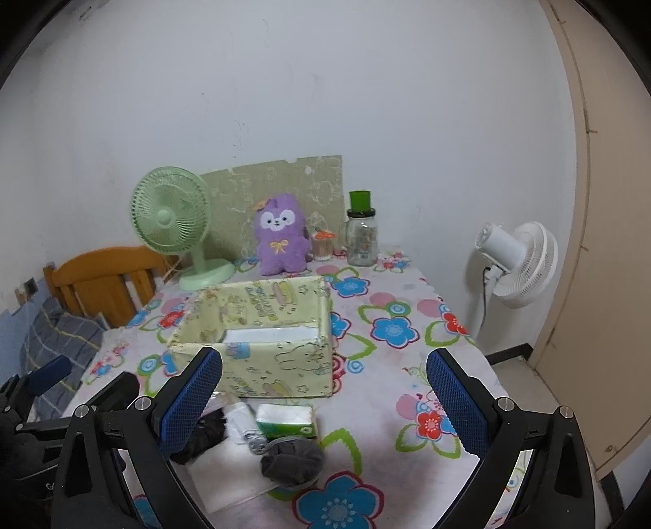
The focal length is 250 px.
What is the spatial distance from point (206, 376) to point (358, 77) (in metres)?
0.768

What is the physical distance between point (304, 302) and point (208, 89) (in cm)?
67.5

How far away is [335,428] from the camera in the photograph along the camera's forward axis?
249 mm

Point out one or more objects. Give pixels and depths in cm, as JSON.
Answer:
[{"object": "grey rolled sock", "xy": [293, 460], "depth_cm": 17.0}, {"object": "black cloth", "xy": [208, 431], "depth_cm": 21.3}, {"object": "green tissue pack", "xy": [287, 421], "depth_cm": 19.3}, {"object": "white floor fan", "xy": [517, 265], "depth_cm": 58.0}]

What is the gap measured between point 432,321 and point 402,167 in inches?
18.68

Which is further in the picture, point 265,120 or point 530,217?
point 530,217

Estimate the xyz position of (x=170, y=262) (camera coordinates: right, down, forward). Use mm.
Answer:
(-499, -54, 710)

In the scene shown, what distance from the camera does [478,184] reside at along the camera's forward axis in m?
0.675

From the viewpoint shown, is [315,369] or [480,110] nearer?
[315,369]

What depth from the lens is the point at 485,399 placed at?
0.215 ft

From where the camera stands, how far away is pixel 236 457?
0.197m

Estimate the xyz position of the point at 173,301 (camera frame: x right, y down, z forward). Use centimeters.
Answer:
(-37.6, 5.7, 54.7)

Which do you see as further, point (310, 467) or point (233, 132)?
point (233, 132)

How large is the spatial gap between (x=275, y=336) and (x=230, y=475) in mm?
234

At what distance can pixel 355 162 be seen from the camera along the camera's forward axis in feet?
2.130

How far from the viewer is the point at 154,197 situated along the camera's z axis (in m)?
0.443

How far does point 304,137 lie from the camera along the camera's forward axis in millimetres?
612

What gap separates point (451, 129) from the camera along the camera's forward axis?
1.968 feet
